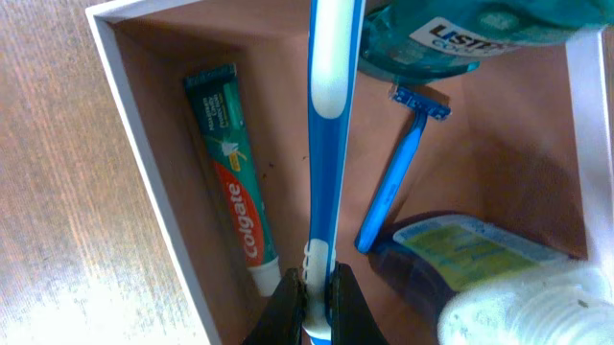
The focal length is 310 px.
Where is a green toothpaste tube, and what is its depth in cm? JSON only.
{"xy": [212, 86], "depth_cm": 18.7}
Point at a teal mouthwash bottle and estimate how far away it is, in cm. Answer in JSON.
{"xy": [429, 37], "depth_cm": 13.2}
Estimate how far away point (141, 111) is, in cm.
11.5
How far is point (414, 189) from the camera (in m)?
0.227
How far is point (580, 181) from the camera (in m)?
0.152
